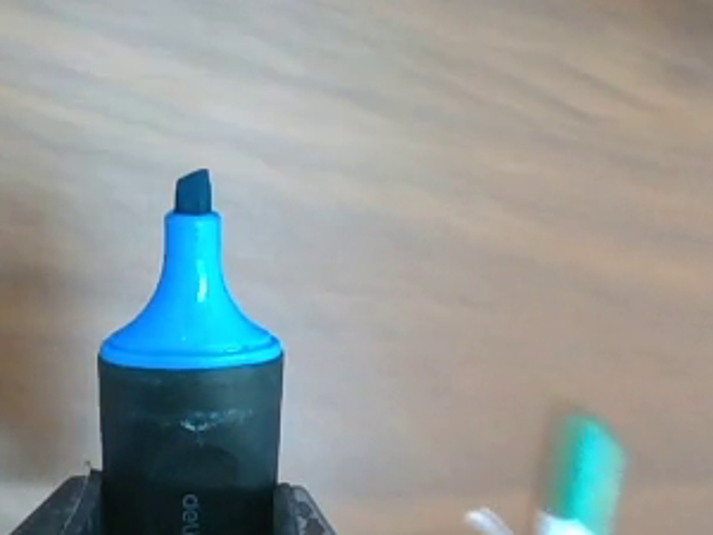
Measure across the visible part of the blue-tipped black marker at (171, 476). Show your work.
Physical span ≈ 2.6 cm
Opposite edges: (105, 476), (276, 476)
Span in pixels = 276 − 105 = 171 px
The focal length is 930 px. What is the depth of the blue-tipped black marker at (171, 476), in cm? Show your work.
Distance from the camera = focal length × physical span ÷ span in pixels = 930 × 2.6 ÷ 171 = 14.1 cm
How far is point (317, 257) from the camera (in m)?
0.227
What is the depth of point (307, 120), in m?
0.218
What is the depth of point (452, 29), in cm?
22.6
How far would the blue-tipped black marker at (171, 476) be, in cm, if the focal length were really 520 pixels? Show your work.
Distance from the camera = focal length × physical span ÷ span in pixels = 520 × 2.6 ÷ 171 = 7.9 cm
